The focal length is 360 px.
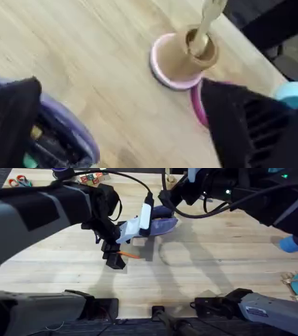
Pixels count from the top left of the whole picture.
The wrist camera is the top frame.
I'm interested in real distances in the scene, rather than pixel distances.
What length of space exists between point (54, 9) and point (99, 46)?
0.07 m

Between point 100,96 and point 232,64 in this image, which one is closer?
point 100,96

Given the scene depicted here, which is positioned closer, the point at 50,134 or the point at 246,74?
the point at 50,134

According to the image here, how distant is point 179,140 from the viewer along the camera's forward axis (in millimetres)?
463

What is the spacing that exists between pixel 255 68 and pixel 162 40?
16.7cm

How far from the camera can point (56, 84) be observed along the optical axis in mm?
415

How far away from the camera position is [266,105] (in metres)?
0.15

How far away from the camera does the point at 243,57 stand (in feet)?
1.81

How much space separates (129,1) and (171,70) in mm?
121

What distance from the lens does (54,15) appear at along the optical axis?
1.447 feet

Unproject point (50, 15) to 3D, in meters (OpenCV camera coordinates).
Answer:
(-0.125, -0.088, 0.439)

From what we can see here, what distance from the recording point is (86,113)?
0.42 metres

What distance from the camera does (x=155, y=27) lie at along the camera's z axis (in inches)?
19.74

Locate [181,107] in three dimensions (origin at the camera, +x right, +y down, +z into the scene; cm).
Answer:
(4.3, 3.0, 48.0)

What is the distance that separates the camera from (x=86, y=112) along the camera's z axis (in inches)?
16.56

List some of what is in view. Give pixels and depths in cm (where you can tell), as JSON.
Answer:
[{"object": "bag", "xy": [58, 146], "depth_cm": 36.3}, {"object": "pink cup", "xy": [196, 100]}]

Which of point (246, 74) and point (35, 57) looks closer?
point (35, 57)

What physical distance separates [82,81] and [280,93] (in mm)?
236
